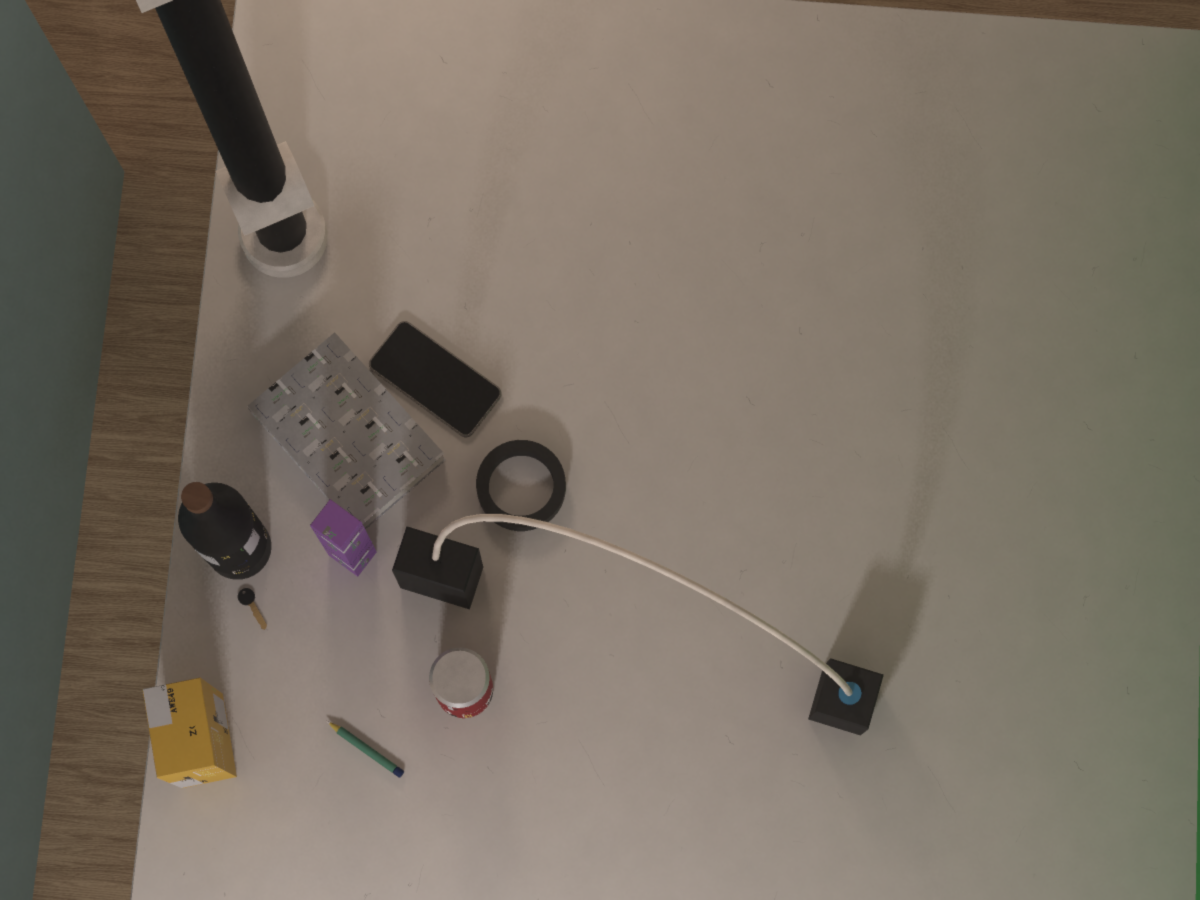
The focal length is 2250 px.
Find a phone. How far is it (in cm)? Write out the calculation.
Position in the image: (435, 379)
Edge pixels: (384, 341), (486, 416)
Span in pixels = sqrt((486 - 384)^2 + (416 - 341)^2) = 127 px
Real span ≈ 15.0 cm
Depth = focal length * real span / span in pixels = 2250 * 15.0 / 127 = 265.7 cm
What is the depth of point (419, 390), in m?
2.635
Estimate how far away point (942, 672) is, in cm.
257.8
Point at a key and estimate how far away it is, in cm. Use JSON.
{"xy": [249, 601], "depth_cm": 258.4}
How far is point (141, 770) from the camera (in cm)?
340.7
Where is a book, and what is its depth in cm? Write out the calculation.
Position in the image: (346, 431)
Edge pixels: (290, 369), (403, 496)
Span in pixels = sqrt((403 - 290)^2 + (496 - 369)^2) = 170 px
Real span ≈ 20.1 cm
Depth = focal length * real span / span in pixels = 2250 * 20.1 / 170 = 266.0 cm
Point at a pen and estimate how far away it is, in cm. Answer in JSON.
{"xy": [367, 750], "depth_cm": 254.2}
